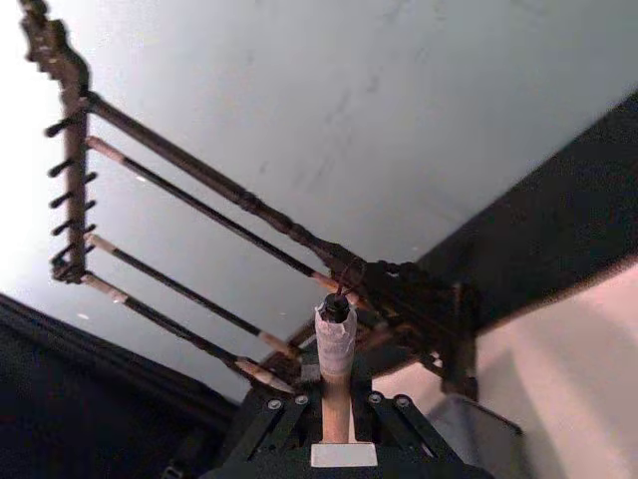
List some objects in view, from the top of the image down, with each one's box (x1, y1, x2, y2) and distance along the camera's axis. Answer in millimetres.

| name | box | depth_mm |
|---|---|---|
| black rod | [84, 92, 363, 272] | 278 |
| black rod | [81, 271, 293, 392] | 434 |
| gray plastic bin | [428, 394, 531, 479] | 198 |

